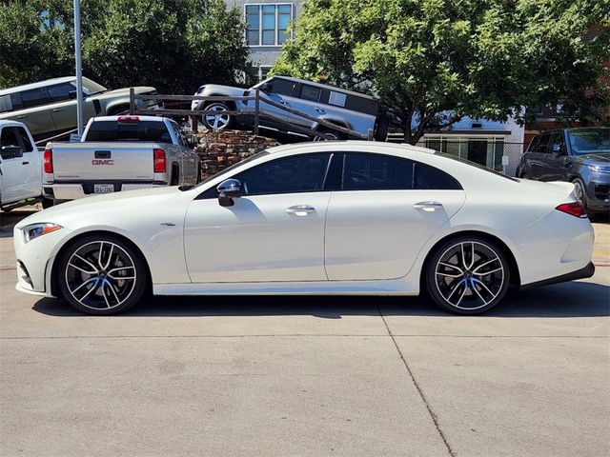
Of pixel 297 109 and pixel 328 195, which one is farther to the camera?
pixel 297 109

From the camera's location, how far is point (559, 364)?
4.77 m

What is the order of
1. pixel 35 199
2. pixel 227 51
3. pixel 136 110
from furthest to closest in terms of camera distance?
pixel 227 51 → pixel 136 110 → pixel 35 199

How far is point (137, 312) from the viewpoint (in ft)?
19.9

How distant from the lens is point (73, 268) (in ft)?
19.3

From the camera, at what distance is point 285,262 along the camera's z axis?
589 cm

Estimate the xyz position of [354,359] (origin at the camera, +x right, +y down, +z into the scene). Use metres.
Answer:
(0.36, 0.96, 4.82)

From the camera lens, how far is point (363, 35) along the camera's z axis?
18.8 metres

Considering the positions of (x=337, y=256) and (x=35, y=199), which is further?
(x=35, y=199)

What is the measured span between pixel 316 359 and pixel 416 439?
4.43 ft

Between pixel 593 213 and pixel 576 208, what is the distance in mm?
7402

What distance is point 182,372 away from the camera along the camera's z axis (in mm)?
4543

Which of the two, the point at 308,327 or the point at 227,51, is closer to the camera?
the point at 308,327

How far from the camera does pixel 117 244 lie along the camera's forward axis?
586 cm

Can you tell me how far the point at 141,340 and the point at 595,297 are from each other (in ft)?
15.1

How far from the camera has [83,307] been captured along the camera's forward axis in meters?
5.93

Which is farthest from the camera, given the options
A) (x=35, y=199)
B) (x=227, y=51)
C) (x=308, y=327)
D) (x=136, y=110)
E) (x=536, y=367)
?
(x=227, y=51)

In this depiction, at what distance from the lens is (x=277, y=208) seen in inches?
232

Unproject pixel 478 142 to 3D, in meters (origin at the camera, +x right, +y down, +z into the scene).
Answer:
(8.16, -4.05, 30.84)

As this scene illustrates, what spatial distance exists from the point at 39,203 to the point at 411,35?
400 inches

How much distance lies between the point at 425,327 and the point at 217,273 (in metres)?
1.88

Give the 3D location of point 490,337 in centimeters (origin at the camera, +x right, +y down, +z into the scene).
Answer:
(152, 89, 539)

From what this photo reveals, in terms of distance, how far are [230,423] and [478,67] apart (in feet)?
49.2
